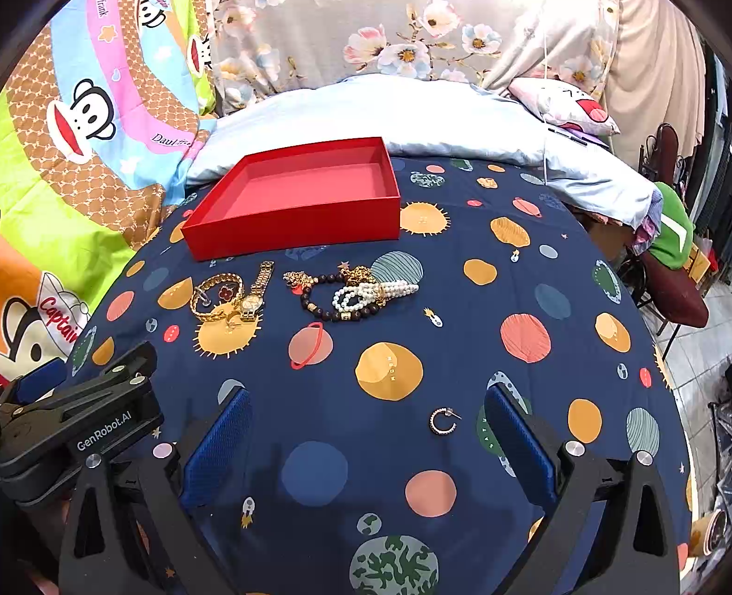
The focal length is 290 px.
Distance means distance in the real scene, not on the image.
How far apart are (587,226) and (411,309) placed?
581 millimetres

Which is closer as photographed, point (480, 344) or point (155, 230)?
point (480, 344)

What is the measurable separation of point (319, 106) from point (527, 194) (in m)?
0.718

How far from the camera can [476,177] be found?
424mm

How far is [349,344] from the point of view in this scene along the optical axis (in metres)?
0.219

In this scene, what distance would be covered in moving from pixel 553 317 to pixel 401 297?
0.470ft

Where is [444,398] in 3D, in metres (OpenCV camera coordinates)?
(0.053, 0.068, 0.182)

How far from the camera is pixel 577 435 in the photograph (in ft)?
0.485

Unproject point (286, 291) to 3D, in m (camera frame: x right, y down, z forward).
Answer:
(-0.075, -0.006, 0.265)

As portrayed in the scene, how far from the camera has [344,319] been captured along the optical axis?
0.766 ft

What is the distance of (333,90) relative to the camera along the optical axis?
94.6 centimetres

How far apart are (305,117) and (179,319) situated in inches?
26.30

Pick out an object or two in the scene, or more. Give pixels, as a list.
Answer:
- hoop earring (443,420)

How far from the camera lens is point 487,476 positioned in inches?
5.60

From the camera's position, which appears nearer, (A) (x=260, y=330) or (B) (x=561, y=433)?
(B) (x=561, y=433)

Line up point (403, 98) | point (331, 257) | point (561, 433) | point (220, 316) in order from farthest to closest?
point (403, 98), point (331, 257), point (220, 316), point (561, 433)

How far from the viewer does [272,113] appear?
78.5 centimetres

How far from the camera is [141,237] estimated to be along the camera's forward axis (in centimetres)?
38.7
